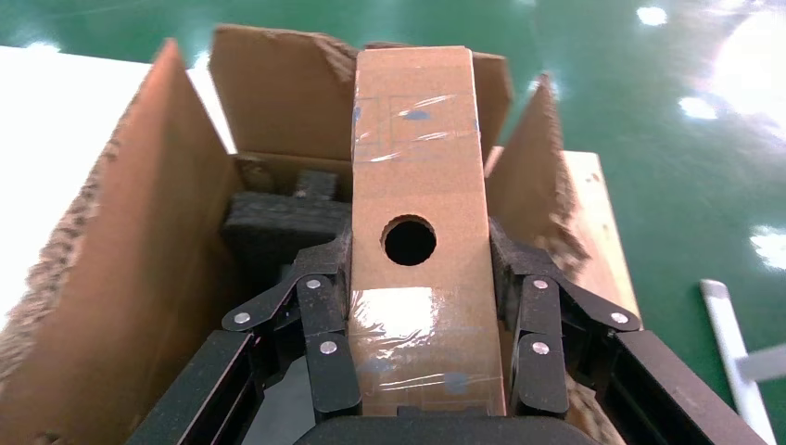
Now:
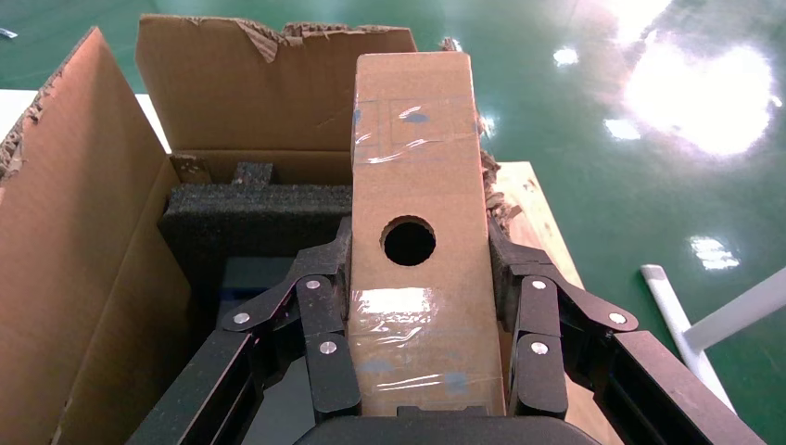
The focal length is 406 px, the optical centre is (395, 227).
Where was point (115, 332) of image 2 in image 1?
[176, 345]
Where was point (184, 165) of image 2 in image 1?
[247, 166]
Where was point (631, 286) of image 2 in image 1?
[687, 300]
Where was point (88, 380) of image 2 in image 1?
[151, 397]
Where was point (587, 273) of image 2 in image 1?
[642, 282]
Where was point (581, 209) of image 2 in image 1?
[645, 208]
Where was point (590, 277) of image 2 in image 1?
[645, 288]
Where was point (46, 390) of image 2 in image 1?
[116, 416]
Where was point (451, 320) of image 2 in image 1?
moved
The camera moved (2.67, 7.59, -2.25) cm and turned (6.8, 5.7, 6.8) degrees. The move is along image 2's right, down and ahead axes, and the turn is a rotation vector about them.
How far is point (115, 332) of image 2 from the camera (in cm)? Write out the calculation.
Match in image 1: (176, 345)
Lens distortion: small
With the camera's turn undone = (176, 345) rotated by (-6.8, -5.7, -6.8) degrees = (129, 440)
Disparity in y = 440 - 332 = 108 px
Pixels from centre = 440 - 227 = 213 px
Depth = (focal length * move down - pixels from centre * move ahead) / disparity = (406 * 7.59 - 213 * (-2.25)) / 108 = (3081.54 - (-479.25)) / 108 = 3560.79 / 108 = 33.0 cm
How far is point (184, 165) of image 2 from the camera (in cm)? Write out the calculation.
Match in image 1: (247, 166)
Lens distortion: small
With the camera's turn undone = (247, 166) rotated by (-6.8, -5.7, -6.8) degrees = (197, 234)
Disparity in y = 234 - 165 = 69 px
Pixels from centre = 234 - 227 = 7 px
Depth = (focal length * move down - pixels from centre * move ahead) / disparity = (406 * 7.59 - 7 * (-2.25)) / 69 = (3081.54 - (-15.75)) / 69 = 3097.29 / 69 = 44.9 cm
